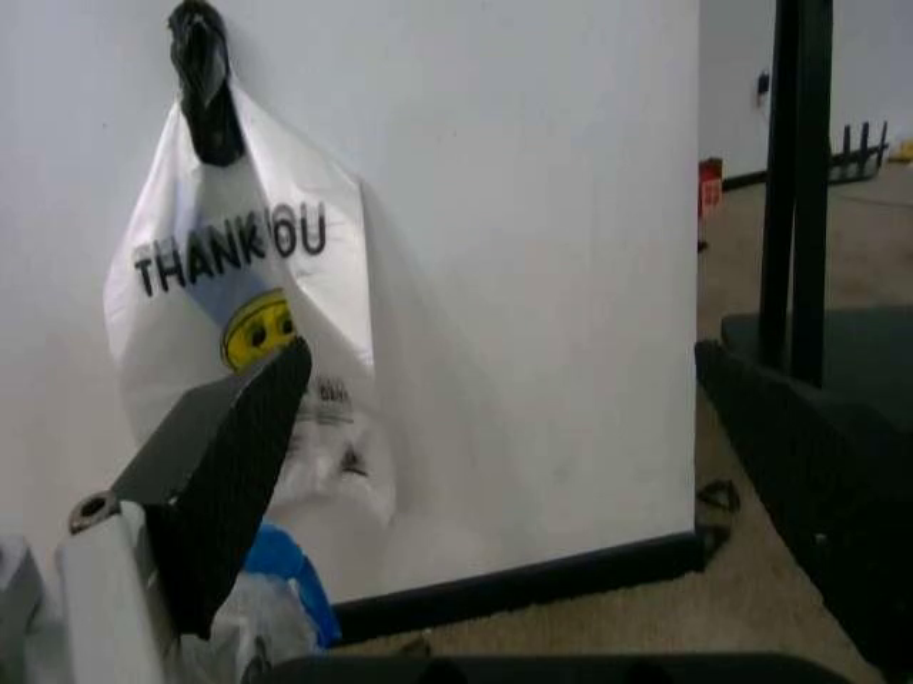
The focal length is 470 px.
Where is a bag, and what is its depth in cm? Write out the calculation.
Location: (238, 257)
Opposite edges: (105, 322), (369, 292)
Size in the image = sqrt((369 - 105)^2 + (322 - 292)^2) = 266 px
Actual size: about 28.4 cm
Distance = focal length * actual size / size in the image = 470 * 28.4 / 266 = 50.2 cm
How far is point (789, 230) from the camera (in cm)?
92.5
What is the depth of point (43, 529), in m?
0.60
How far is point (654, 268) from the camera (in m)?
0.54
